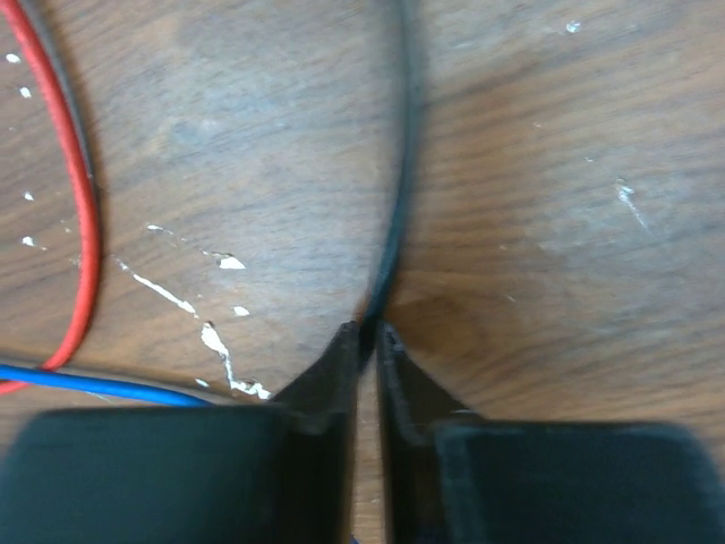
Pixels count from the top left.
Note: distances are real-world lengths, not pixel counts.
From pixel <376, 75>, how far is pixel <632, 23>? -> 6.3 centimetres.
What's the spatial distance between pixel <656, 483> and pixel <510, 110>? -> 10.6 centimetres.
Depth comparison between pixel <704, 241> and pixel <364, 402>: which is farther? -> Pixel <364, 402>.
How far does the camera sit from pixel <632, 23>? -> 10.4 centimetres.
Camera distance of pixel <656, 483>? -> 3.1 centimetres.
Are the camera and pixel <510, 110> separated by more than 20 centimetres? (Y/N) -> N.
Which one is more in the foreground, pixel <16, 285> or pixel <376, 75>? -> Pixel <376, 75>.
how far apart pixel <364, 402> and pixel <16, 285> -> 15.6 centimetres.
